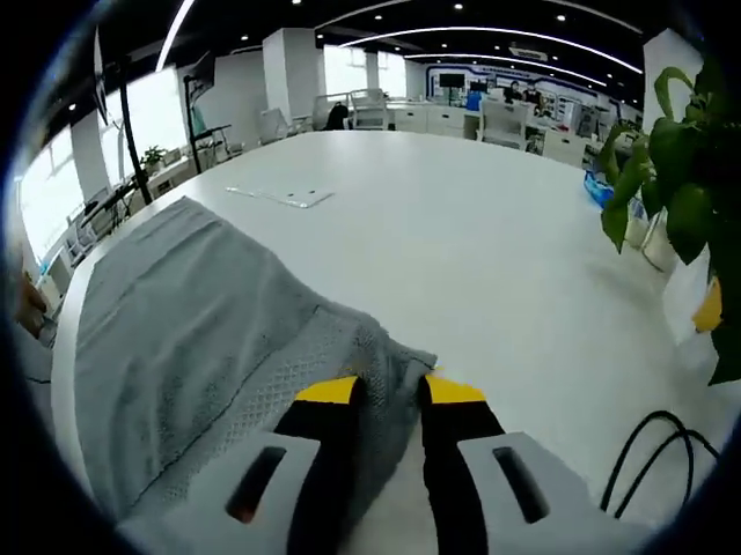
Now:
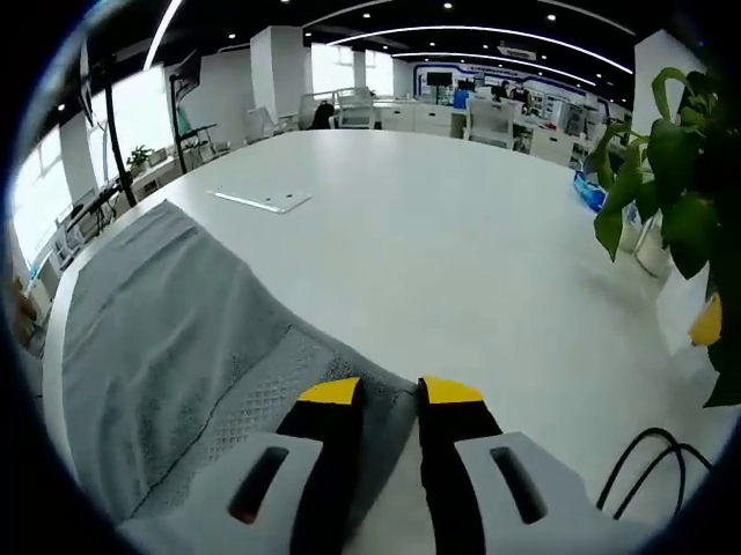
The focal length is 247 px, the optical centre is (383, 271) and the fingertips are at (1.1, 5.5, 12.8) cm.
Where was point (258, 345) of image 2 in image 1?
[287, 324]
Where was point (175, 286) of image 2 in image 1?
[200, 274]
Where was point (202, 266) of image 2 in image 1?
[227, 255]
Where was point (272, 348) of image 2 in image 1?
[301, 327]
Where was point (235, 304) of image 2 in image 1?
[265, 287]
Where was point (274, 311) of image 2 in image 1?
[302, 294]
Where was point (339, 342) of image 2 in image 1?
[369, 317]
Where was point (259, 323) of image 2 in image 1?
[288, 305]
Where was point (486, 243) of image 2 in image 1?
[500, 237]
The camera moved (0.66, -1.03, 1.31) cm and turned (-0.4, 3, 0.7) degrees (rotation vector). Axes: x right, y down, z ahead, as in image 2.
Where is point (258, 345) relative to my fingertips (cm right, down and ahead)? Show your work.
Match in image 1: (287, 324)
Lens distortion: too large to triangulate
Depth by eye ≈ 13.8 cm
Right of the camera ≈ -8.0 cm
Down from the camera ≈ 4.7 cm
Offset = (right, down, depth) - fingertips = (-8.0, 4.7, 13.8) - (1.1, 5.5, 12.8) = (-9.1, -0.8, 1.0) cm
Between the fingers? no
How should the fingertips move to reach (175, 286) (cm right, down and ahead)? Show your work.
Match in image 1: (200, 274)
Lens distortion: too large to triangulate
Depth by eye ≈ 17.7 cm
Right of the camera ≈ -20.4 cm
Down from the camera ≈ 1.5 cm
Offset = (right, down, depth) - fingertips = (-20.4, 1.5, 17.7) - (1.1, 5.5, 12.8) = (-21.5, -4.0, 4.9) cm
Between the fingers? no
